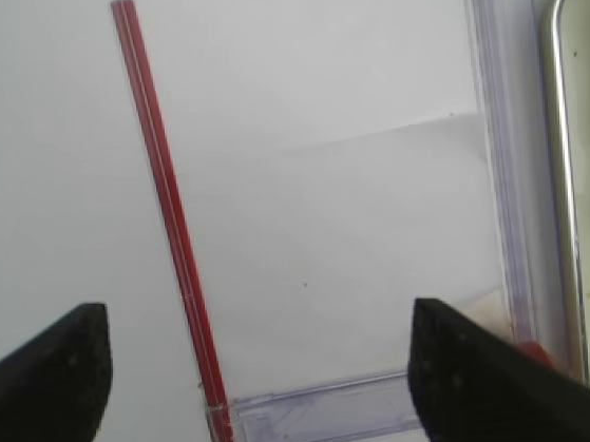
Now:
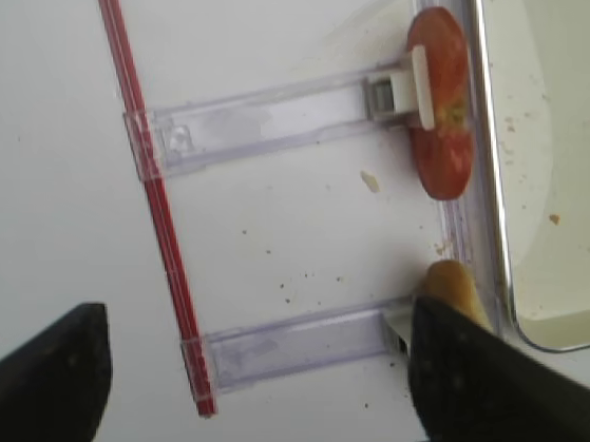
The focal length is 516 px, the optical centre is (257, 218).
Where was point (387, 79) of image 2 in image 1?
hidden
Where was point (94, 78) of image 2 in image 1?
[175, 373]
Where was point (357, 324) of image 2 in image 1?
out of view
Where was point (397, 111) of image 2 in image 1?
out of view
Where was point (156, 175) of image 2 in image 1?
out of view
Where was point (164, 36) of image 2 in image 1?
[247, 334]
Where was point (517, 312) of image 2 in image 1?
out of view
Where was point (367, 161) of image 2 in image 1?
out of view
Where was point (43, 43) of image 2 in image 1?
[125, 342]
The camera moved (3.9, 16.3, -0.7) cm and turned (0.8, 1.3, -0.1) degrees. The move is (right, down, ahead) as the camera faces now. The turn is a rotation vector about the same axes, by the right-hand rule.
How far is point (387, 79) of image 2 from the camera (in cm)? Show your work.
Same point in image 1: hidden, so can't triangulate
Depth by eye ≈ 25.2 cm
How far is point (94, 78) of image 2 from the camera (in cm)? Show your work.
Same point in image 1: (175, 373)
Lens distortion: small
Corrected for the turn = (175, 373) rotated by (-0.8, -1.3, 0.1) degrees = (162, 381)
Shift in y = 381 − 78 = 303 px
Pixels from centre = 381 − 218 = 163 px
Depth = (focal length × move down − pixels from centre × move ahead) ÷ shift = (516 × 16.3 − 163 × (-0.7)) ÷ 303 = (8410.8 − (-114.1)) ÷ 303 = 8524.9 ÷ 303 = 28.1 cm
